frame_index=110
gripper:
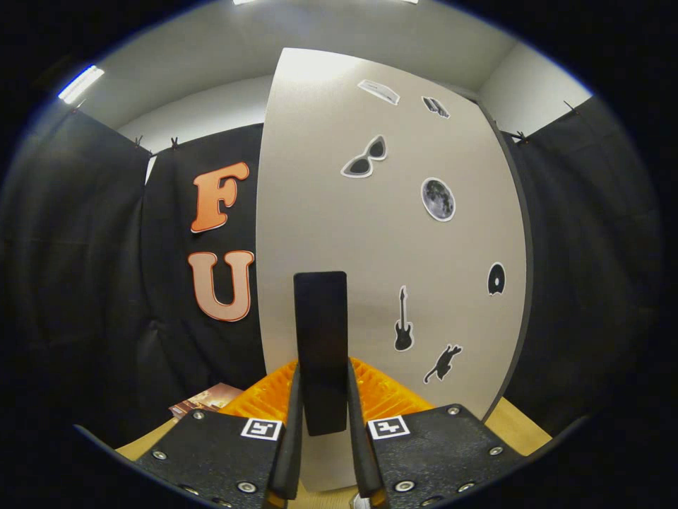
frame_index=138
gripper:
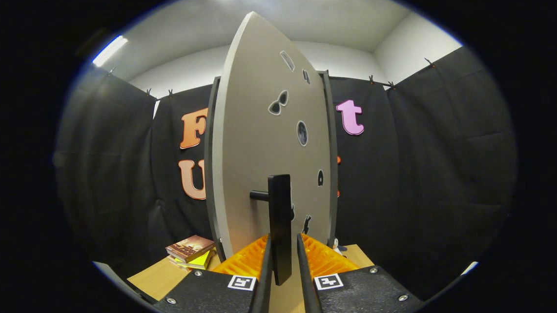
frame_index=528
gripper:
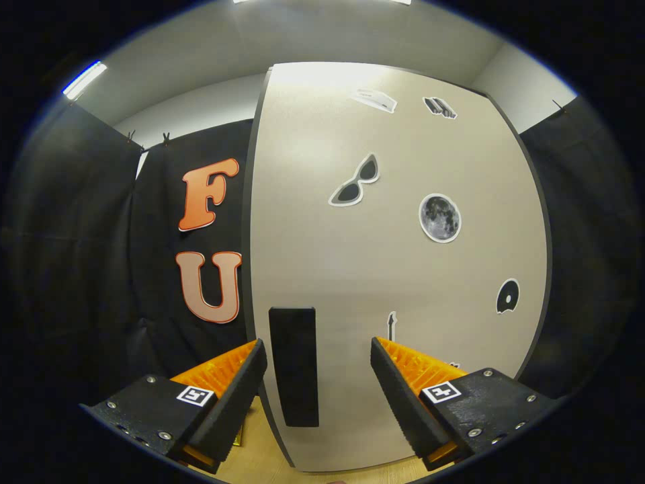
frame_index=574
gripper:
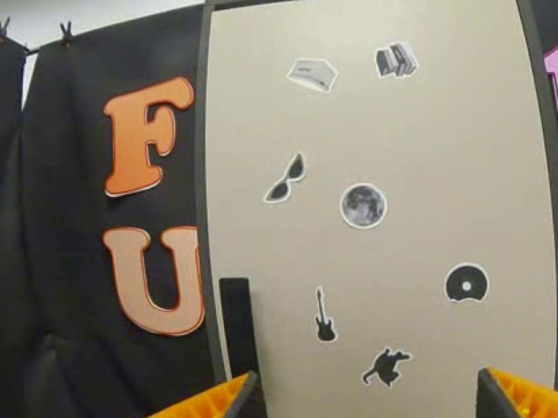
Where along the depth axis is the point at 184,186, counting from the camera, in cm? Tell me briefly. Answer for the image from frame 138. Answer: Approximately 93.8 centimetres.
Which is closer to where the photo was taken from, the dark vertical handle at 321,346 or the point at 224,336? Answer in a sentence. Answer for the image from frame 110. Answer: The dark vertical handle at 321,346 is in front.
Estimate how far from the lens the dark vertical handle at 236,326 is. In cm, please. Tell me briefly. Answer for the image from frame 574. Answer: Estimated at 44.8 centimetres.
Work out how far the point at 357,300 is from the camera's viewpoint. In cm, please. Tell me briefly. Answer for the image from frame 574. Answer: 43.4 centimetres from the camera.
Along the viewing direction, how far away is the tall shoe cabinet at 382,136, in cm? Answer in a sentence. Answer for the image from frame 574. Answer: The depth is 44.0 centimetres.
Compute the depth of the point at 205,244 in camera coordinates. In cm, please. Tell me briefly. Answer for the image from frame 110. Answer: Close to 77.5 centimetres.
